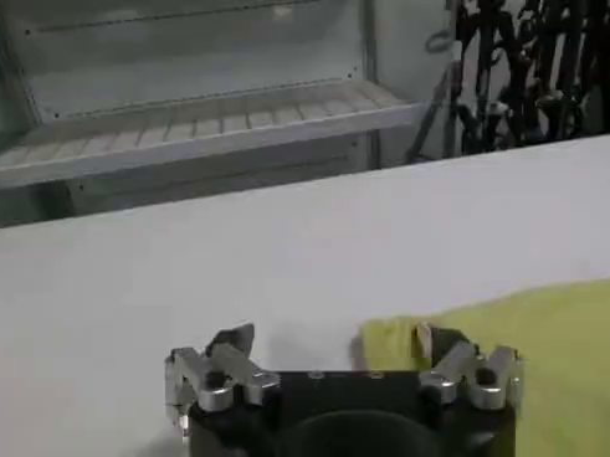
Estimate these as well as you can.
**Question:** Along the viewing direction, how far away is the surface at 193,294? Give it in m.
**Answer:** 0.276m

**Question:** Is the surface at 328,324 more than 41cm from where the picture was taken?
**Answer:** no

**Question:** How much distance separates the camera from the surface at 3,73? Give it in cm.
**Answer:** 99.8cm

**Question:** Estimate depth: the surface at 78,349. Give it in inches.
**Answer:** 9.5in

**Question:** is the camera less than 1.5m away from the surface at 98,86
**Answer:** yes

